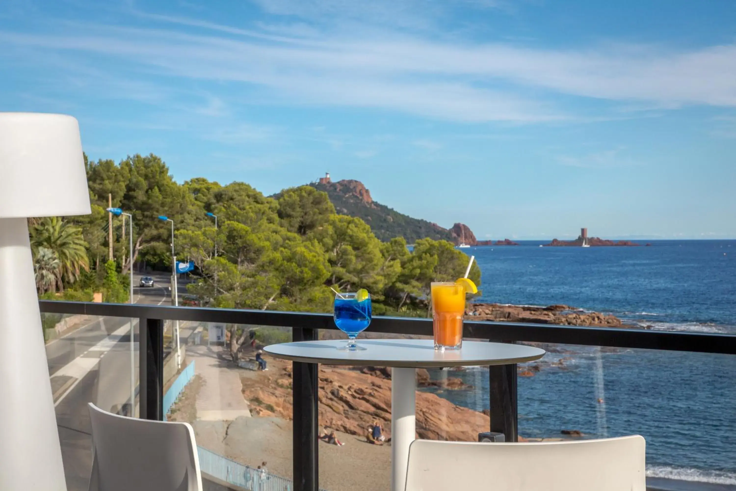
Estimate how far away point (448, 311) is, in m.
1.663
